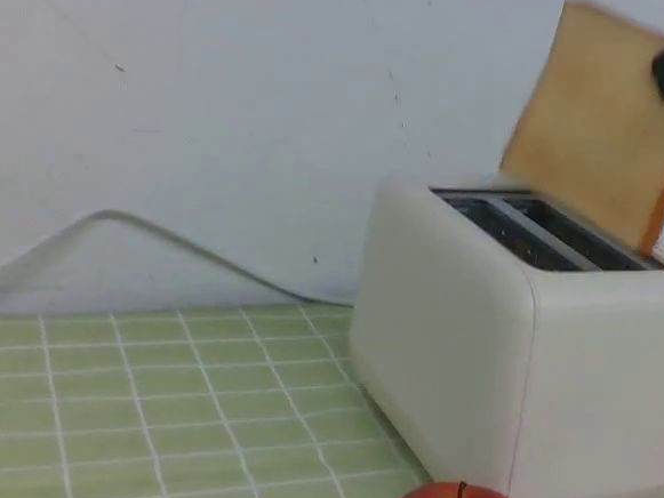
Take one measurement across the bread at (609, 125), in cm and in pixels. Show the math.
True size ≈ 11.3 cm
Opposite edges: (569, 209), (655, 31)
Size in pixels = √((655 − 569)² + (209 − 31)²) = 198 px
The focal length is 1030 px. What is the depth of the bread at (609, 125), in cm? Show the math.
Distance from the camera = focal length × true size ÷ size in pixels = 1030 × 11.3 ÷ 198 = 58.8 cm
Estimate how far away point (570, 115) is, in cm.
60.6
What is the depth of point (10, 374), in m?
0.654
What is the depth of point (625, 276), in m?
0.538
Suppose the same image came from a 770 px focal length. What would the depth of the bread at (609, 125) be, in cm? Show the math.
Distance from the camera = focal length × true size ÷ size in pixels = 770 × 11.3 ÷ 198 = 43.9 cm
